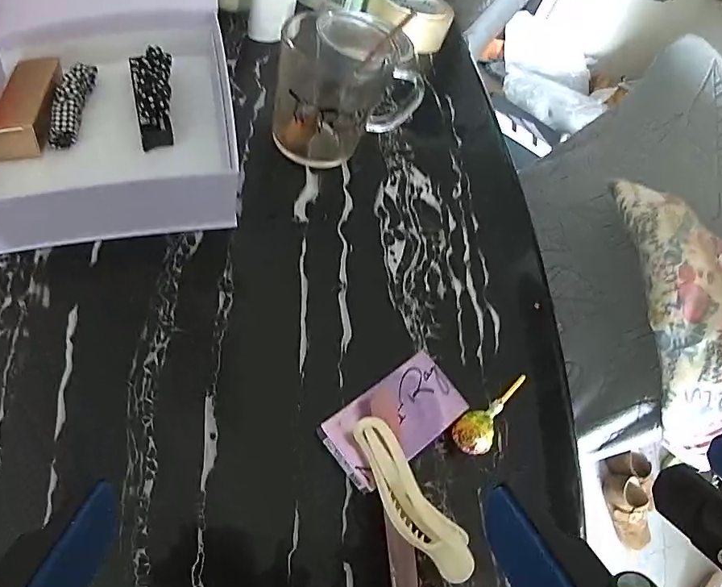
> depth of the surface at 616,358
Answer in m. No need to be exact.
0.48 m
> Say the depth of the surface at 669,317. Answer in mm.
375 mm
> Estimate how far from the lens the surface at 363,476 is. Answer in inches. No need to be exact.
11 in
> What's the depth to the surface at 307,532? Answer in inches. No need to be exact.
10 in
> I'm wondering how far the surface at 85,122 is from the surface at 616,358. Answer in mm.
566 mm
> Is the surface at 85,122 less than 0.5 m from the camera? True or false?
True
